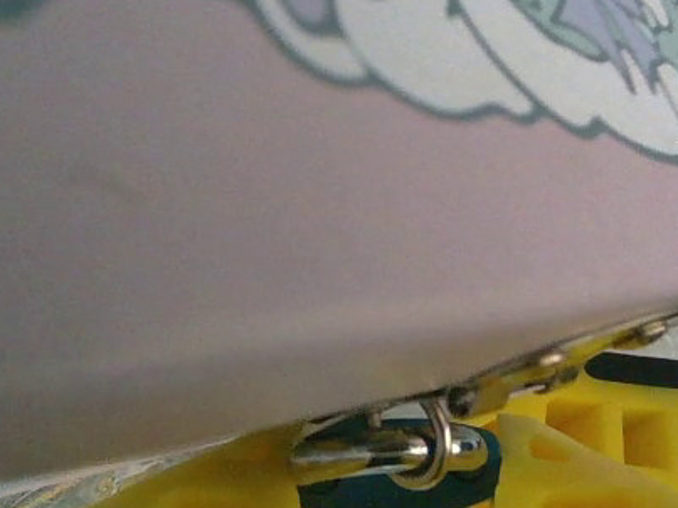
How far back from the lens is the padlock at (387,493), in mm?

Approximately 88 millimeters.

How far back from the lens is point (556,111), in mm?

Approximately 63 millimeters.

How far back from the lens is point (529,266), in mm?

Approximately 55 millimeters.

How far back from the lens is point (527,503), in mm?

Approximately 68 millimeters.

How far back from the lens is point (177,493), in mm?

Approximately 74 millimeters.

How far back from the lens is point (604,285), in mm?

Approximately 60 millimeters.

